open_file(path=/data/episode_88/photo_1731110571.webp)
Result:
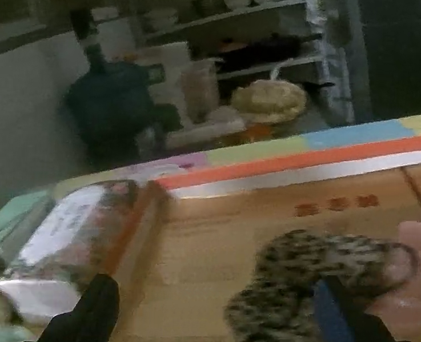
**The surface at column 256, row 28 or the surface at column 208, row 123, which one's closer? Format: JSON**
{"value": "surface at column 208, row 123"}

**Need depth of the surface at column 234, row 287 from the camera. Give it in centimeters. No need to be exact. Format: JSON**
{"value_cm": 24}

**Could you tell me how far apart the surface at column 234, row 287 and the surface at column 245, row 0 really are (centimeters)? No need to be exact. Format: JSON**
{"value_cm": 185}

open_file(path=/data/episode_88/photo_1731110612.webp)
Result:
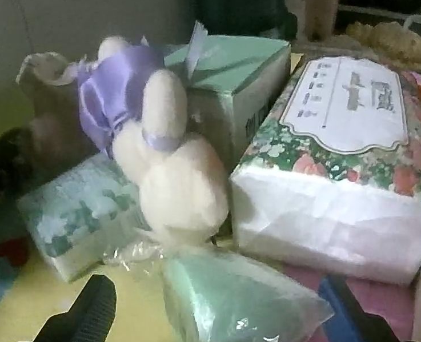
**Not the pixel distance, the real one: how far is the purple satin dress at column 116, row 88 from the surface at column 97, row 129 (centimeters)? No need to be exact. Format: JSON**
{"value_cm": 2}

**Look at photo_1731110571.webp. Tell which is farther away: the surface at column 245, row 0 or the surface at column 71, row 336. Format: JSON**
{"value": "surface at column 245, row 0"}

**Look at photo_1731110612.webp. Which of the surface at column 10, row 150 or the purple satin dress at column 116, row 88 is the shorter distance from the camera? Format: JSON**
{"value": "purple satin dress at column 116, row 88"}

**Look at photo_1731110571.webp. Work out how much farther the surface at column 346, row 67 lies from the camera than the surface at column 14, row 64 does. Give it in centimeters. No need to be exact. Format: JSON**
{"value_cm": 123}

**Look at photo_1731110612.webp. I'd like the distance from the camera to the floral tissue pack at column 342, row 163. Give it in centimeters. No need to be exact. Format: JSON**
{"value_cm": 12}

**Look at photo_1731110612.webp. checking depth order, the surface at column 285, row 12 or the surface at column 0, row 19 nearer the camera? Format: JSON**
{"value": "surface at column 0, row 19"}

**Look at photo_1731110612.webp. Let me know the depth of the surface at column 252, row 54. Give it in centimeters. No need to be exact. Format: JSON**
{"value_cm": 19}

